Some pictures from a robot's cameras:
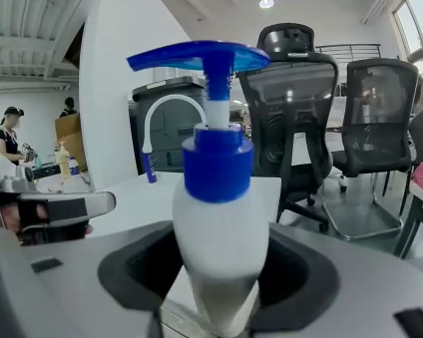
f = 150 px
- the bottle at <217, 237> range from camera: 0.068 metres
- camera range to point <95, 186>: 0.879 metres
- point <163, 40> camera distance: 1.909 metres
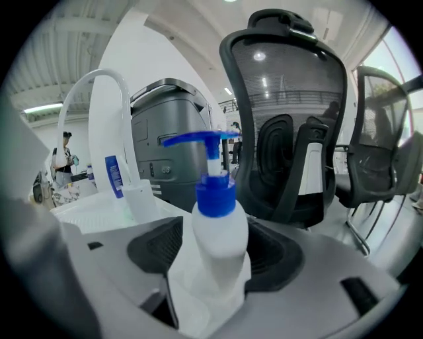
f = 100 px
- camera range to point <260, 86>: 0.229 metres
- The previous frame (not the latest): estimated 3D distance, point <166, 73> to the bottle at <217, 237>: 2.520 metres
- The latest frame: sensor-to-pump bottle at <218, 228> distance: 0.055 metres
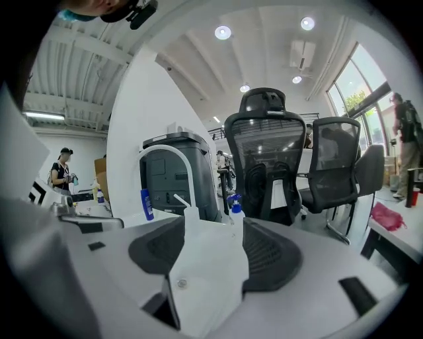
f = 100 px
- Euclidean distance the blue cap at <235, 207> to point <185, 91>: 5.876 metres
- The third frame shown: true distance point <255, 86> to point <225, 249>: 6.304 metres
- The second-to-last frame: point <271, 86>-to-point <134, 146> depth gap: 0.347 metres
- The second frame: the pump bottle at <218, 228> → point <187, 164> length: 0.491 metres
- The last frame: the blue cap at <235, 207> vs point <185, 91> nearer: The blue cap at <235, 207>
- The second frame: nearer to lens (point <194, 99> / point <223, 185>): Point <223, 185>
